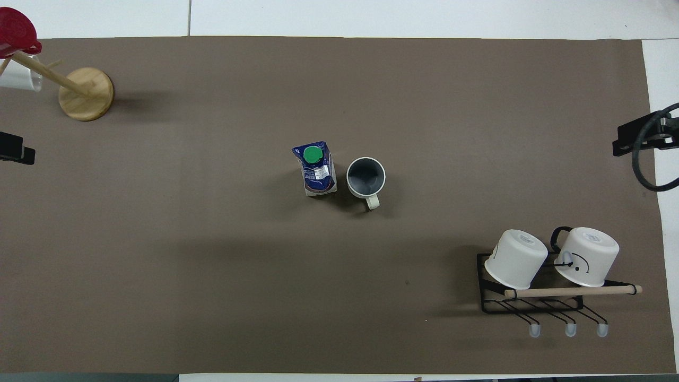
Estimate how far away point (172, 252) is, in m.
0.84
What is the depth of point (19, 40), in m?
0.61
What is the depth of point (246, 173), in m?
0.86
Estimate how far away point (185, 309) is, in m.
0.82
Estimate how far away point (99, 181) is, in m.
0.85
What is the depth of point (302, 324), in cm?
82.2
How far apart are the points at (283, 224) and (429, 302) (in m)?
0.38
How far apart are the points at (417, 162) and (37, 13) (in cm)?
102.3
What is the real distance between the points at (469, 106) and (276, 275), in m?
0.61
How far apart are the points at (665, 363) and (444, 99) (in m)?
0.77
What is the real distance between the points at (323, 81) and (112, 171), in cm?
54.6
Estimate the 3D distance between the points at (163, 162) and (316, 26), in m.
0.50
